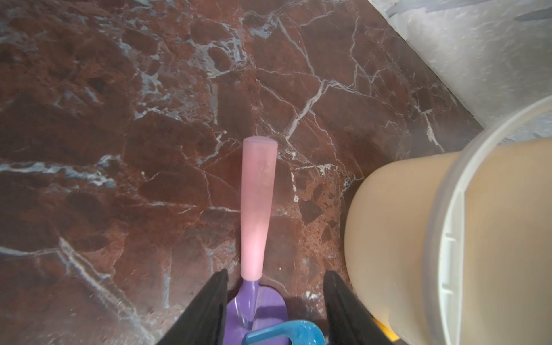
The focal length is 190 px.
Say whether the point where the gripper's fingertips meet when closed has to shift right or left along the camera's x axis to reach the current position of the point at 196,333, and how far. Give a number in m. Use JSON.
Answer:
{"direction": "left", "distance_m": 0.026}

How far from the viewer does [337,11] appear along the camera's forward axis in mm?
227

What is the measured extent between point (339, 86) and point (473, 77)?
0.346 meters

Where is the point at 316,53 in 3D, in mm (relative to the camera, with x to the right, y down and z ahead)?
(44, -119, 209)

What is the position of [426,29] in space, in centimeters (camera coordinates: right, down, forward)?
(24.2, -21.1, 30.8)

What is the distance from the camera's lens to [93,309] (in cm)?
11.8

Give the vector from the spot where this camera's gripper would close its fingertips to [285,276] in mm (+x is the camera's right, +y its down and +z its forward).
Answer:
(10, 42, 85)

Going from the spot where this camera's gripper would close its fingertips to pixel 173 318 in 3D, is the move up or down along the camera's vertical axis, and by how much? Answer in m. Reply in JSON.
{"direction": "down", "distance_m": 0.047}

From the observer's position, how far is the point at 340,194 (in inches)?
8.52

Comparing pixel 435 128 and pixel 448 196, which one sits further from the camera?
pixel 435 128

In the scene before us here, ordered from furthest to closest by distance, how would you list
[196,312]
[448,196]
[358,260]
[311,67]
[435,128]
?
[435,128] → [311,67] → [358,260] → [448,196] → [196,312]

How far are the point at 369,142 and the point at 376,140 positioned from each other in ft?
0.051

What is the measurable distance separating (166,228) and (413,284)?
173 mm

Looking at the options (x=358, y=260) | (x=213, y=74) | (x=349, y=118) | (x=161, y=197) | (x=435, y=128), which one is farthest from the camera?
(x=435, y=128)

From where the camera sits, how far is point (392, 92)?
0.270 meters

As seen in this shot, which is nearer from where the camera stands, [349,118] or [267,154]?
[267,154]

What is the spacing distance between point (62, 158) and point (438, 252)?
0.220m

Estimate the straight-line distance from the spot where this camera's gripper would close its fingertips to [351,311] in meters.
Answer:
0.039

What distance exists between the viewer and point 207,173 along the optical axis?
152 millimetres

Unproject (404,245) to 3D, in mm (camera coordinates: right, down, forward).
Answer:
(94, 50, 140)

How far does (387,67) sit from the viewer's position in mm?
267

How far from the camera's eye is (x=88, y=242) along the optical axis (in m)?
0.118

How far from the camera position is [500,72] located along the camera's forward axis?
0.347 metres

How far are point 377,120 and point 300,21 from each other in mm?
146

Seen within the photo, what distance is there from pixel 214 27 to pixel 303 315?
255mm

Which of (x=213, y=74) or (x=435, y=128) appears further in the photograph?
(x=435, y=128)

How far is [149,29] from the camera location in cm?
13.7
